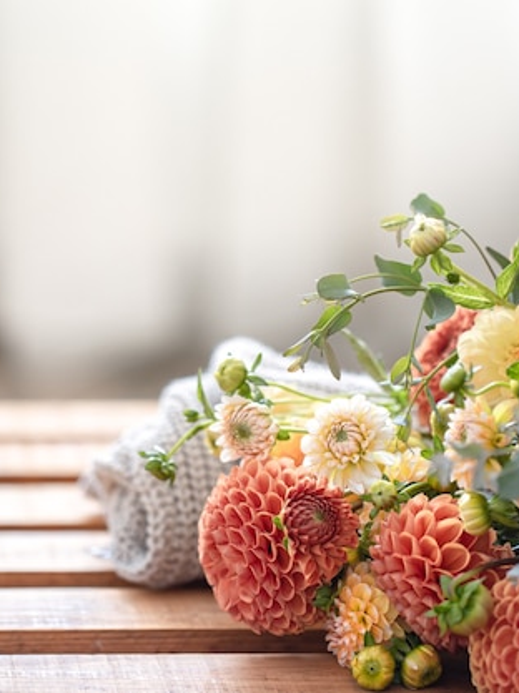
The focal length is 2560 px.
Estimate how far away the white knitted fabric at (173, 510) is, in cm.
165.9
